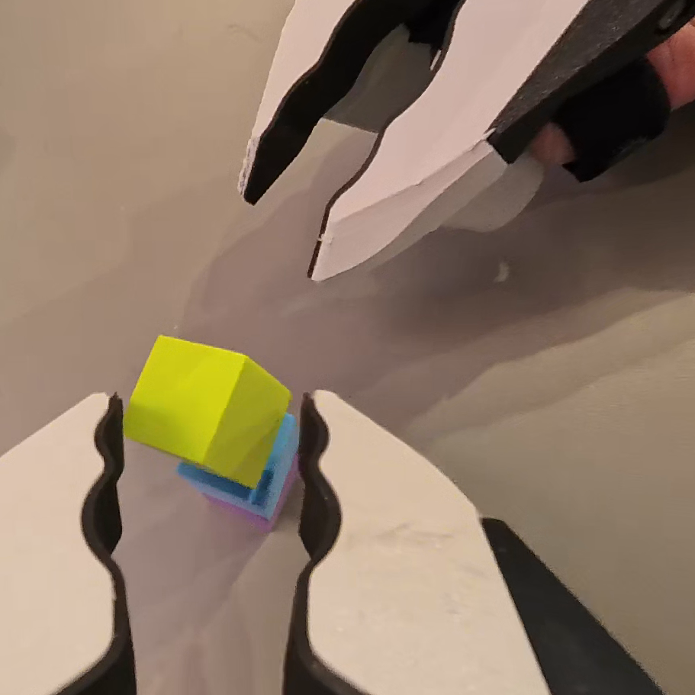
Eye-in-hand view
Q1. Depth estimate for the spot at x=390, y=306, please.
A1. Looks like 228 mm.

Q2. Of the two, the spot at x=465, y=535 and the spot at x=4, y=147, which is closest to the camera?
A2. It looks like the spot at x=465, y=535 is nearer.

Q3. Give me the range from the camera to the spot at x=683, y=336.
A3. I'd say 226 mm.

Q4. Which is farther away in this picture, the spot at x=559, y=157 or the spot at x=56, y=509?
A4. Farther: the spot at x=559, y=157

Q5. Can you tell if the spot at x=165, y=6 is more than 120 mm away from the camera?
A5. yes

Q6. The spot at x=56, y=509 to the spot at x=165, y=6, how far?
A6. Best guess: 266 mm.

